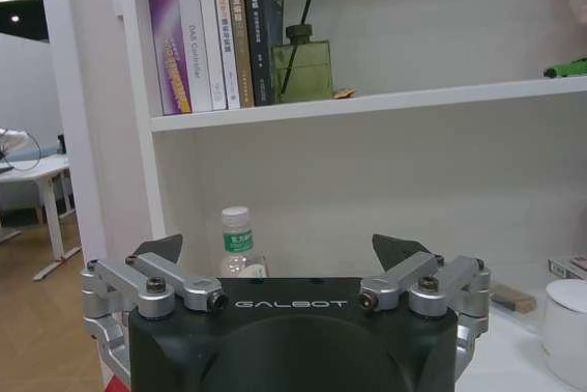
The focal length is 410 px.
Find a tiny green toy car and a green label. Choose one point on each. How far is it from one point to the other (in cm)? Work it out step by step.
Tiny green toy car: at (562, 70), depth ≈ 54.1 cm
Green label: at (236, 242), depth ≈ 57.1 cm
Offset across the image ≈ 49.9 cm
Depth offset = 57.1 - 54.1 = 3.0 cm
Total distance = √(offset across the image² + depth offset²) = √(49.9² + 3.0²) = 50.0 cm
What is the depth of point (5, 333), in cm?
217.8
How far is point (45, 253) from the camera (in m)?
3.334
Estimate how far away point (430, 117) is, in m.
0.745
